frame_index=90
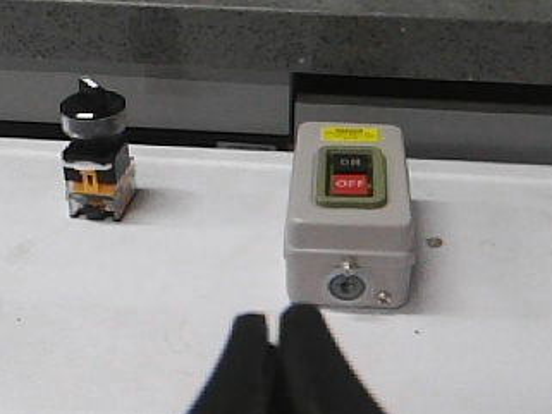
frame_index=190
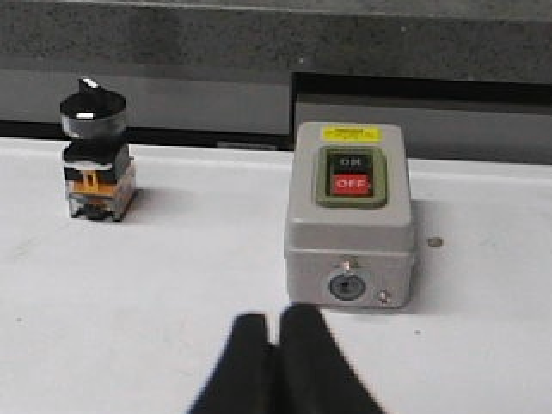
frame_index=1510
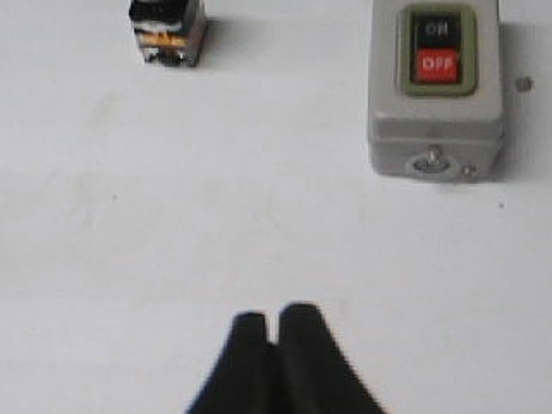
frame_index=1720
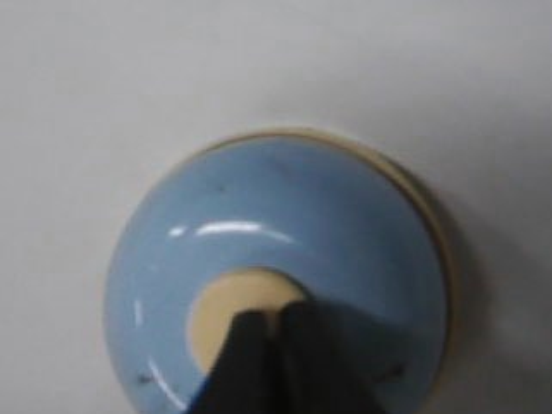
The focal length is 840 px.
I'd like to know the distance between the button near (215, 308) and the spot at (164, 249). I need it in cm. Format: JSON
{"result_cm": 1.6}
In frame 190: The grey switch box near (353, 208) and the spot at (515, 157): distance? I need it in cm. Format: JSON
{"result_cm": 18.7}
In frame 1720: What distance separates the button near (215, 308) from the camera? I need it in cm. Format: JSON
{"result_cm": 12.7}
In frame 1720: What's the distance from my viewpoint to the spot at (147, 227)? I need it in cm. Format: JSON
{"result_cm": 14.1}
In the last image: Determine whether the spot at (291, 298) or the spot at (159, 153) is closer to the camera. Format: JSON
{"result": "spot at (291, 298)"}
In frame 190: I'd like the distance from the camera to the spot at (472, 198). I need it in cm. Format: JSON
{"result_cm": 49.1}
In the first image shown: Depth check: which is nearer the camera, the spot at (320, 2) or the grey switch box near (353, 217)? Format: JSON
{"result": "grey switch box near (353, 217)"}
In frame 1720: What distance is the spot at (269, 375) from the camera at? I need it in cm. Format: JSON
{"result_cm": 9.7}
